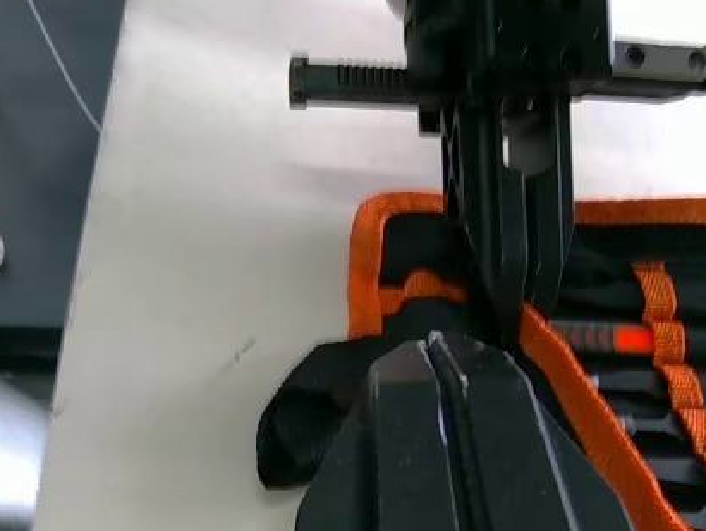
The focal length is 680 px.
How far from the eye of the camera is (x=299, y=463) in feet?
0.48

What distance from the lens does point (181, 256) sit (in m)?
0.18

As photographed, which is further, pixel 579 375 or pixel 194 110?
pixel 194 110

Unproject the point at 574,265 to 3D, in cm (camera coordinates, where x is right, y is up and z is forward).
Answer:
(6.6, 0.0, 20.0)

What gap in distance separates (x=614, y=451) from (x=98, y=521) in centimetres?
10.3

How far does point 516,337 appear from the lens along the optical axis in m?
0.17

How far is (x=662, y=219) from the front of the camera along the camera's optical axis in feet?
0.69

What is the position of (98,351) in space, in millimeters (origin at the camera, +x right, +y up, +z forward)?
(-61, -21, 161)

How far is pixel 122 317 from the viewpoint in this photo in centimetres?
16.9

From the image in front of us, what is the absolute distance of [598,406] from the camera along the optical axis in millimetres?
137

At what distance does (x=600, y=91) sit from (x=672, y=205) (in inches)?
2.29

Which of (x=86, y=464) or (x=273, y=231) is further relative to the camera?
(x=273, y=231)

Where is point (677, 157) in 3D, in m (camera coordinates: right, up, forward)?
(0.124, 0.041, 0.259)

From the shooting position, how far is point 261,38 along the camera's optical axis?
26.7 cm

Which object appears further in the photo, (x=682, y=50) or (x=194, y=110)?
(x=194, y=110)

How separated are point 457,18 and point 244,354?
0.315 ft

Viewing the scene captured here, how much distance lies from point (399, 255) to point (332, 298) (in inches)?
1.05

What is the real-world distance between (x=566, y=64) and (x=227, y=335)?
10.4 centimetres

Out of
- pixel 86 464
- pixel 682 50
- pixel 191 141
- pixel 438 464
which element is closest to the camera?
pixel 438 464

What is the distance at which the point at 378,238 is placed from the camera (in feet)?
0.65

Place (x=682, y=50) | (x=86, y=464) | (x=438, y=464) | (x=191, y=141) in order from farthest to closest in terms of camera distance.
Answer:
1. (x=191, y=141)
2. (x=682, y=50)
3. (x=86, y=464)
4. (x=438, y=464)

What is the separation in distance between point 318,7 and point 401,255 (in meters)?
0.14

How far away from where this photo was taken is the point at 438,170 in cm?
22.7
